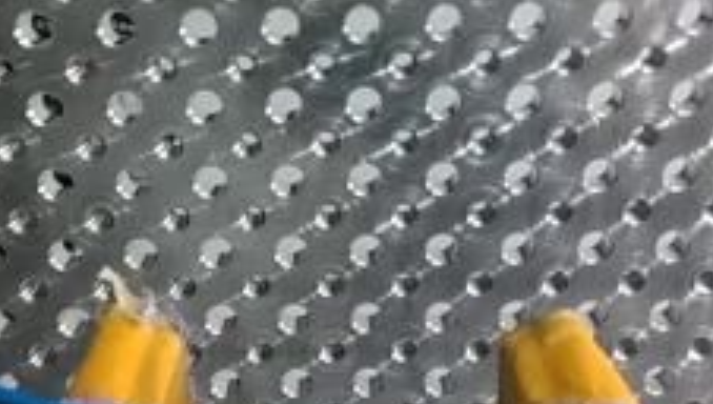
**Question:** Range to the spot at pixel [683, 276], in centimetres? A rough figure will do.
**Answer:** 26 centimetres

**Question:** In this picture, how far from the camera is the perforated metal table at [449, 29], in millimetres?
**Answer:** 234 millimetres

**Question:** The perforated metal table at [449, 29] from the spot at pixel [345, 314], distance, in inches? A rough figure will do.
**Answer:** 3 inches

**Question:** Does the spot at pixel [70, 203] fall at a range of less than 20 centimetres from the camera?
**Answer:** no

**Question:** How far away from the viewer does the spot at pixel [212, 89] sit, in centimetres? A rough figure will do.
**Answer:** 24 centimetres

